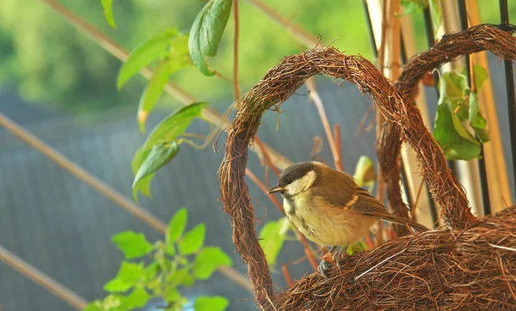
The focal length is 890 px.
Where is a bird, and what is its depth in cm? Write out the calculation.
Position in the image: (331, 206)
Opposite edges: (278, 182), (424, 230)
Size in pixels = √((424 − 278)² + (230 − 182)²) = 154 px
True size ≈ 11.0 cm
Distance from the camera = focal length × true size / size in pixels = 890 × 11.0 / 154 = 63.6 cm
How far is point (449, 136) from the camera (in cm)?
61.2
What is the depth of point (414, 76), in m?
0.620
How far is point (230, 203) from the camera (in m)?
0.589
